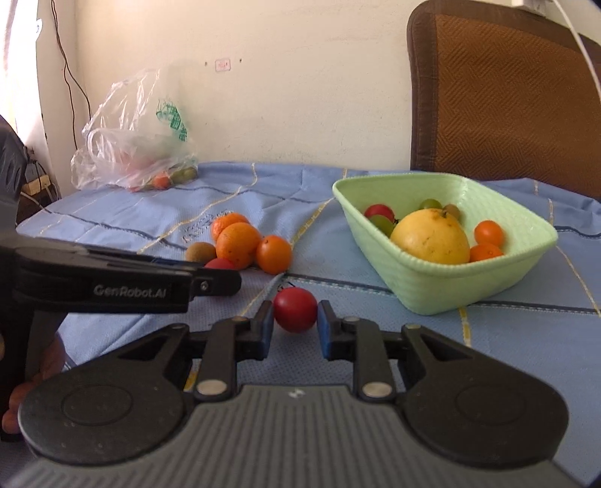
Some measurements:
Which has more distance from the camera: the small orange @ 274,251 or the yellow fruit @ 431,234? The small orange
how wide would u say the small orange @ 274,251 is 29 mm
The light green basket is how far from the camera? 153 mm
